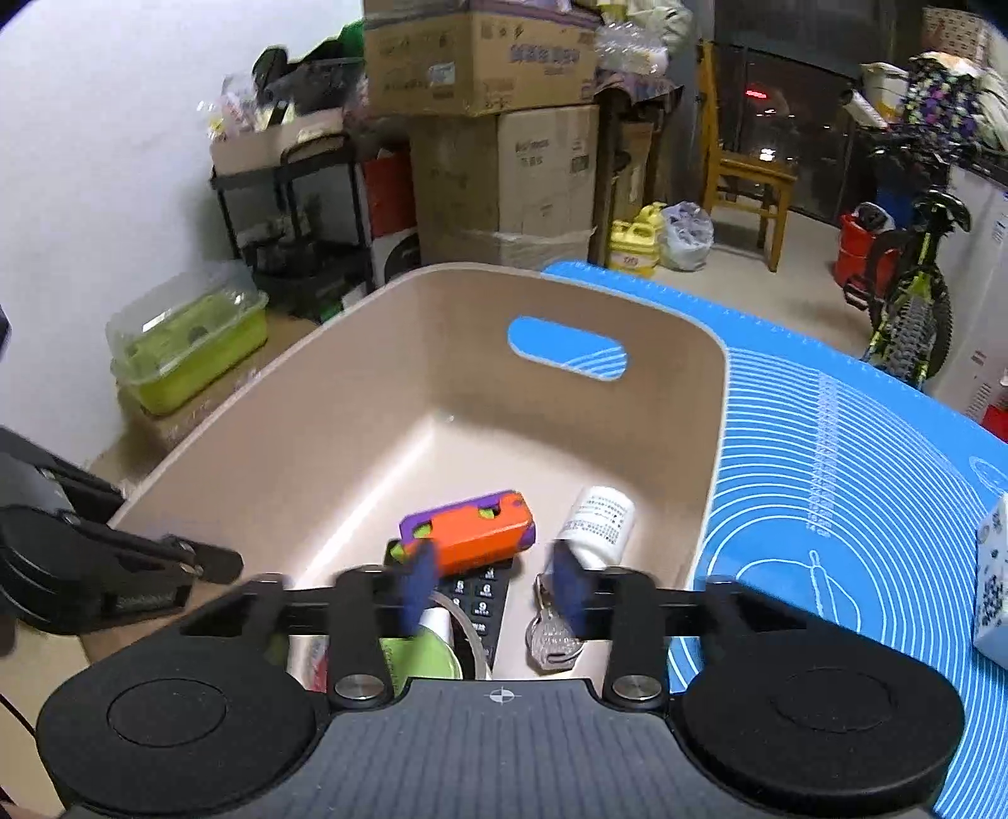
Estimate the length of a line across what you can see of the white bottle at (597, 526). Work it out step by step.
True size: about 3.5 cm
Edge pixels: (569, 513), (626, 541)
Size in pixels = sqrt((626 - 569)^2 + (541 - 513)^2) = 64 px
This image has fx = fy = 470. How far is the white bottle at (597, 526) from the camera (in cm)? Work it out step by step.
Depth = focal length * true size / size in pixels = 470 * 3.5 / 64 = 25.7 cm
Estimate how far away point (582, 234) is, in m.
1.117
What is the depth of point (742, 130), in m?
2.153
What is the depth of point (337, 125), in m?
0.758
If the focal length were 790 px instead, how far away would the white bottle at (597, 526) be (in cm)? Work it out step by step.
Depth = focal length * true size / size in pixels = 790 * 3.5 / 64 = 43.2 cm
